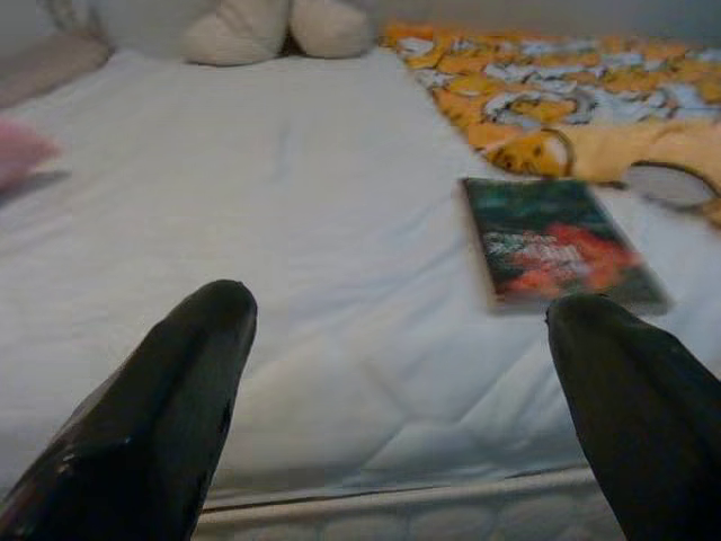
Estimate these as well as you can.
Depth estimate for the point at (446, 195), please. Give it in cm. 51.5cm
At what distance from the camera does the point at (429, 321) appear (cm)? 36.0cm
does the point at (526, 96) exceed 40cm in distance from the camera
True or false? true
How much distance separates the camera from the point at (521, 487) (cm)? 33.8cm
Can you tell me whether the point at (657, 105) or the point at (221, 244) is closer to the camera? the point at (221, 244)
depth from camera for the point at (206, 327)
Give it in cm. 7.8cm
